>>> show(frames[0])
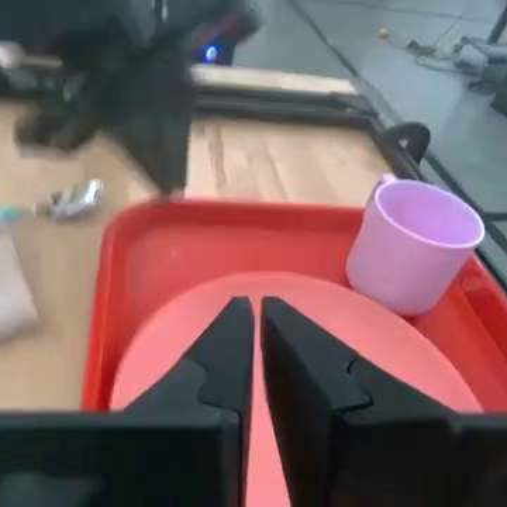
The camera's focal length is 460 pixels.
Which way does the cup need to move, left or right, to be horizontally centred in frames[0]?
left
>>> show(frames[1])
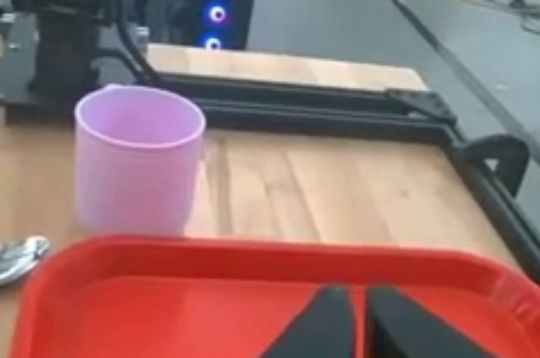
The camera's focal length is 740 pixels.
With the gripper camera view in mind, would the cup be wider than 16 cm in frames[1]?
no
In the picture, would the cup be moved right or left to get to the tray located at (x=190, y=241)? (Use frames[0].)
left
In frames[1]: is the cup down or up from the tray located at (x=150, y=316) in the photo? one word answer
up
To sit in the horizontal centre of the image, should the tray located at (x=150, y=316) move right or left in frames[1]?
right
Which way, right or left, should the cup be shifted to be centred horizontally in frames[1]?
right
